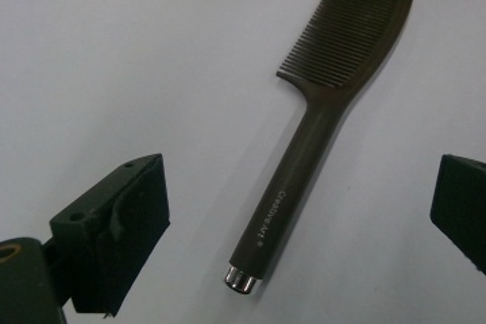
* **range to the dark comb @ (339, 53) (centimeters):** 16.8
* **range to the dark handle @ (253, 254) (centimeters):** 14.1
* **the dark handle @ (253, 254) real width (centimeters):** 1.7
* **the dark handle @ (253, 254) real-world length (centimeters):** 9.4
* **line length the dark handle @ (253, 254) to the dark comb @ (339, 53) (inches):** 4.7
